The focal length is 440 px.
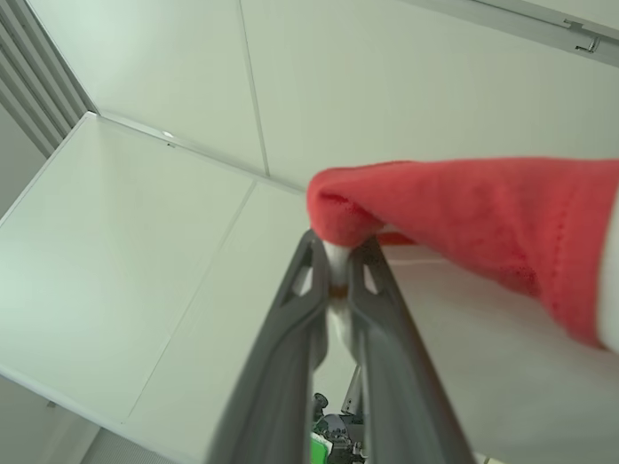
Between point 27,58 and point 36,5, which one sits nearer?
point 36,5

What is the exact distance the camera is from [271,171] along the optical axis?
1.553 meters

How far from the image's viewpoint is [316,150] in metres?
1.322

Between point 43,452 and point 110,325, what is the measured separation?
331.1 centimetres

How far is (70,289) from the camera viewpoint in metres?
1.506

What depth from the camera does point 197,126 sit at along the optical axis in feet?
4.912

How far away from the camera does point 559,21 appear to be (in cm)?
73.0

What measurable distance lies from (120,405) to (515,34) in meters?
1.444

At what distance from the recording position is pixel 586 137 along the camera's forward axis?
91.6cm

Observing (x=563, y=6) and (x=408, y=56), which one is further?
(x=408, y=56)

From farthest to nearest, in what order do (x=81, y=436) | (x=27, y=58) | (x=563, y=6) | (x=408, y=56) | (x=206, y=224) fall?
(x=81, y=436)
(x=27, y=58)
(x=206, y=224)
(x=408, y=56)
(x=563, y=6)

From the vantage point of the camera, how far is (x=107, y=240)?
155.4 cm

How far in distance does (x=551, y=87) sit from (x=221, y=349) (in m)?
1.160

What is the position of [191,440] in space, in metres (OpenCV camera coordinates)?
(-0.345, 0.612, 1.341)

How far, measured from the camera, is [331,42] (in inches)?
37.43

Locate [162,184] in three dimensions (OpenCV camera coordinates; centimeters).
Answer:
(-53.6, -17.3, 161.0)

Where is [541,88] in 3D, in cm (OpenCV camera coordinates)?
(47.0, -29.1, 84.9)

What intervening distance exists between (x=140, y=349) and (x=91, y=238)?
441 mm

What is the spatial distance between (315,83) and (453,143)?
1.234 feet

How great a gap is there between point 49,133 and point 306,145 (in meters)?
2.063

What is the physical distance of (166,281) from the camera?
1495 mm

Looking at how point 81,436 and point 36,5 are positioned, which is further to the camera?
point 81,436

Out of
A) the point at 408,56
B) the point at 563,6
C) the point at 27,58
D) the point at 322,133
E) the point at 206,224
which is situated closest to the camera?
the point at 563,6
